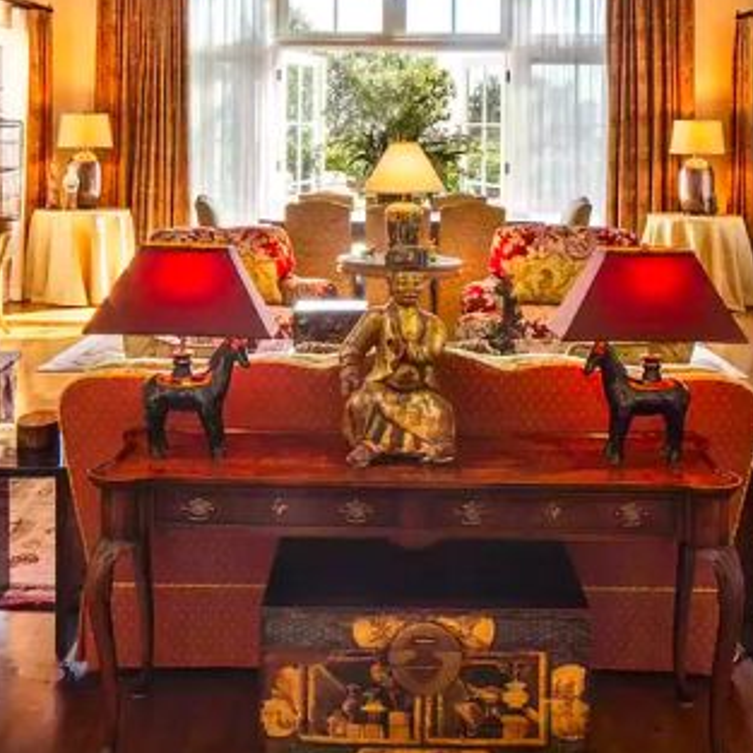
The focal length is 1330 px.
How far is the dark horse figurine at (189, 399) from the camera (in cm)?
280.9
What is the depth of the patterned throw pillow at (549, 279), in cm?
669.1
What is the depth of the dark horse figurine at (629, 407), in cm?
279.7
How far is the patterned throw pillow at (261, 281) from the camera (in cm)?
678.5
